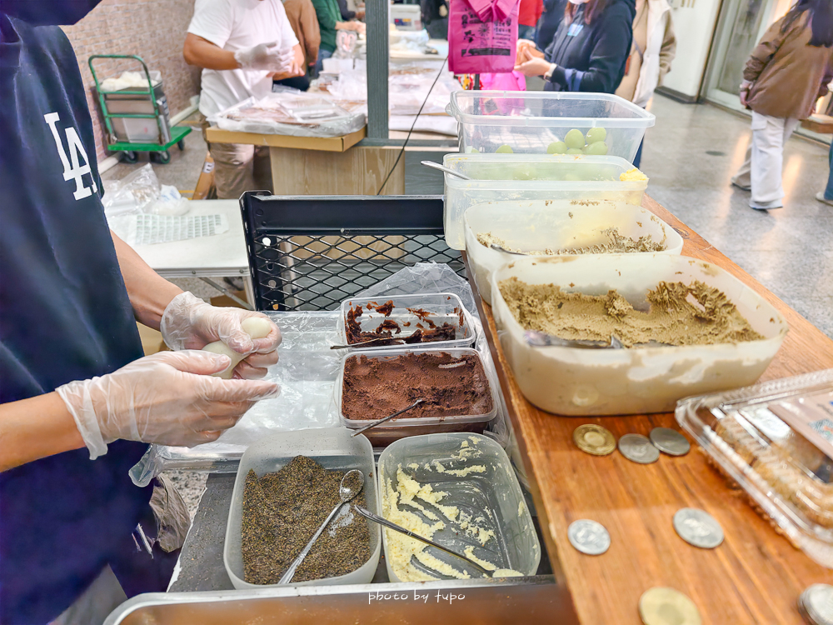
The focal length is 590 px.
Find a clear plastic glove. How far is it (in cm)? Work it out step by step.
Position in the image: (161, 402)
Endpoints: (69, 410), (277, 388)
Apparent size = sqrt((277 - 69)^2 + (410 - 388)^2) = 209 px
Actual size ≈ 21.9 cm
Depth = focal length * actual size / apparent size = 590 * 21.9 / 209 = 61.8 cm
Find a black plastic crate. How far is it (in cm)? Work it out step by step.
Position in the image: (336, 244)
Endpoints: (248, 256), (441, 231)
Apparent size = sqrt((441 - 248)^2 + (256 - 231)^2) = 195 px
Actual size ≈ 30.2 cm
Depth = focal length * actual size / apparent size = 590 * 30.2 / 195 = 91.4 cm
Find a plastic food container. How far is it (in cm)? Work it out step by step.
Position in the image: (636, 364)
Endpoints: (501, 337), (781, 339)
Apparent size = sqrt((781 - 501)^2 + (339 - 337)^2) = 280 px
Actual size ≈ 23.2 cm
Depth = focal length * actual size / apparent size = 590 * 23.2 / 280 = 48.9 cm
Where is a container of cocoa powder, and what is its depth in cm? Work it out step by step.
Position in the image: (411, 382)
Endpoints: (334, 392), (494, 391)
Apparent size = sqrt((494 - 334)^2 + (392 - 391)^2) = 160 px
Actual size ≈ 21.5 cm
Depth = focal length * actual size / apparent size = 590 * 21.5 / 160 = 79.3 cm
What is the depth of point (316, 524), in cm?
66.7
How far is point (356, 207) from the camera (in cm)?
86.5
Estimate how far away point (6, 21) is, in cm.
56.7
